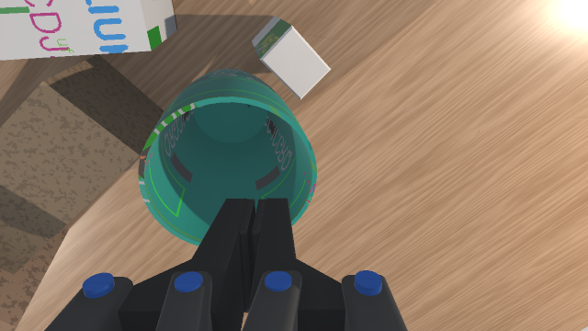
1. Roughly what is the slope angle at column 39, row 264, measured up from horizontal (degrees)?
75
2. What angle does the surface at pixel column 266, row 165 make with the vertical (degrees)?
7
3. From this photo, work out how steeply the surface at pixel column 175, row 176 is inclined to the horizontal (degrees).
86
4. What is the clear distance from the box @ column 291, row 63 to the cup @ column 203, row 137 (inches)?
0.2
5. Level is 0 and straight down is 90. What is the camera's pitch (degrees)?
61
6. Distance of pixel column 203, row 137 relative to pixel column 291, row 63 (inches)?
3.2
